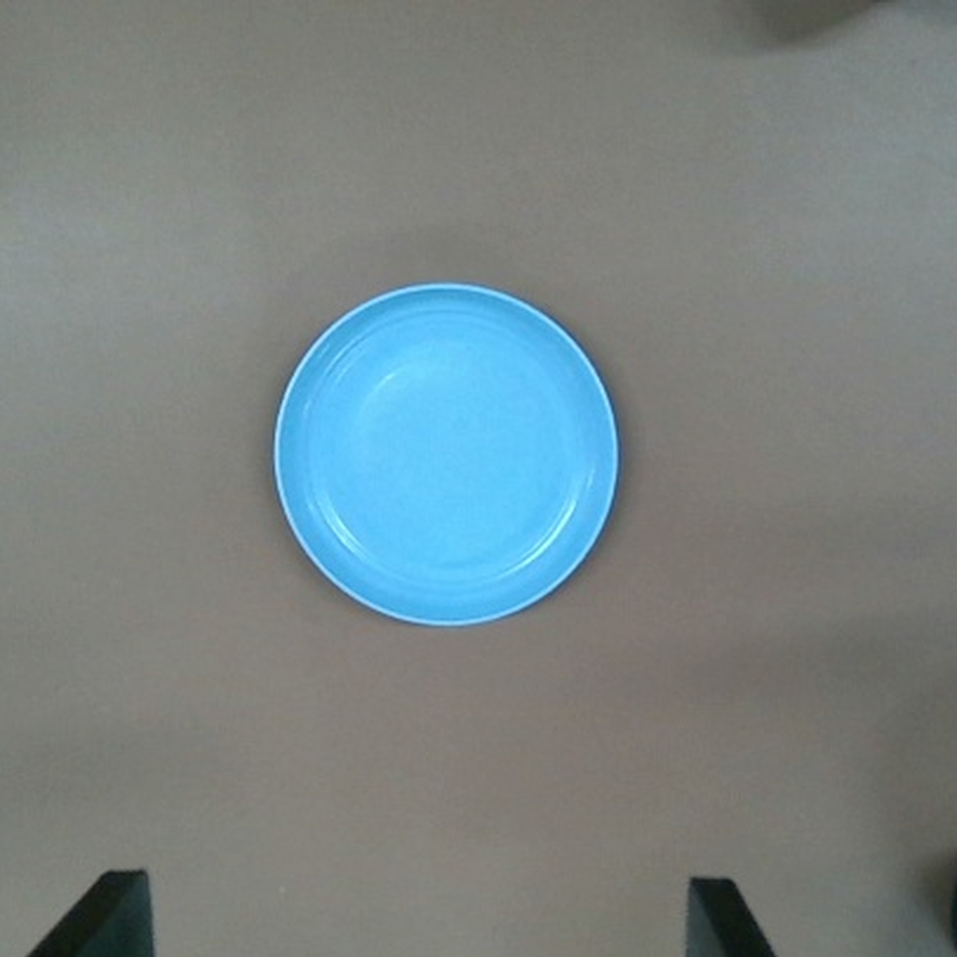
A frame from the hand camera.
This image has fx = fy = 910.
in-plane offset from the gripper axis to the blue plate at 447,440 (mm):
left by 9, up by 91
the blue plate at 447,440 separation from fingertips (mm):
406
